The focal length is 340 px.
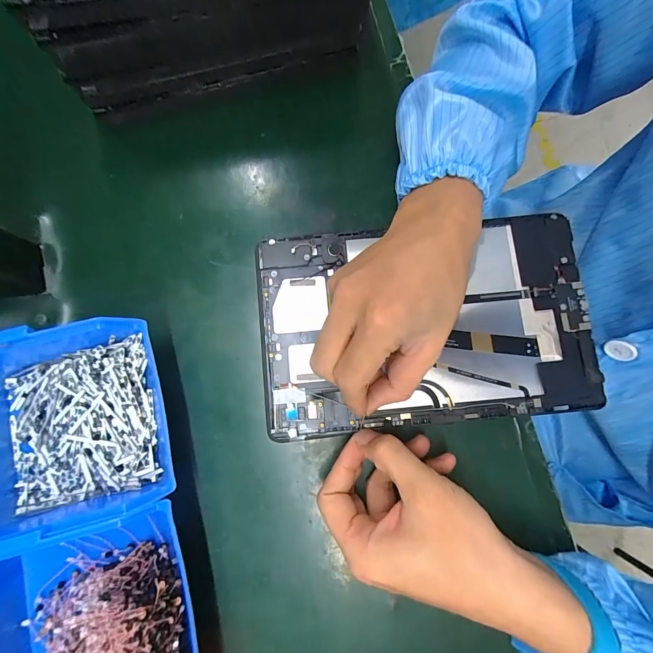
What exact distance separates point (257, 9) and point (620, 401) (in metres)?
0.415

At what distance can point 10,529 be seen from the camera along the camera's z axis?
9.37 inches

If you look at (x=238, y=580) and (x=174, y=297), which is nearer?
(x=238, y=580)

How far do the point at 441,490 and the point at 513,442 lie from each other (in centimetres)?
11.5

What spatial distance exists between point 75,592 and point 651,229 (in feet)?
1.541

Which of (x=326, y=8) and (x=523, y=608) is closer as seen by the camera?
(x=523, y=608)

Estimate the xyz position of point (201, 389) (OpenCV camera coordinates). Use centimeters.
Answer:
(-10.0, 5.0, 27.0)

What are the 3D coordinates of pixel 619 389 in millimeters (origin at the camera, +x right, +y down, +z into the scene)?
(240, 52, 278)

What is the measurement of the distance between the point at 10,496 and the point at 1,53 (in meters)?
0.451

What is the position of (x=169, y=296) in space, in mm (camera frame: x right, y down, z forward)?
(-133, -25, 288)

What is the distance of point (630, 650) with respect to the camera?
6.74 inches

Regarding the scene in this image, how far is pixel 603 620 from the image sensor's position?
0.589 ft

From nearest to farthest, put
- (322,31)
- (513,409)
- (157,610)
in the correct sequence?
1. (157,610)
2. (513,409)
3. (322,31)

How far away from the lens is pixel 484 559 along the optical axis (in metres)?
0.173

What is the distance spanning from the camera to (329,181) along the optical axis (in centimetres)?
30.6

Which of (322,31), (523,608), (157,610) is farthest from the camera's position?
(322,31)

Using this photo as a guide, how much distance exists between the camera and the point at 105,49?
25.3cm

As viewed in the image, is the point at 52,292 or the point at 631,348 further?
the point at 52,292

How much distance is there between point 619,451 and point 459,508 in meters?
0.238

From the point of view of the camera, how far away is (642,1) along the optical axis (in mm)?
202

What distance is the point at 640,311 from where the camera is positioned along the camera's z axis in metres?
0.240

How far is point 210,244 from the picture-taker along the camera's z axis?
0.292 metres

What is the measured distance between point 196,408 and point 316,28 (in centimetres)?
31.8
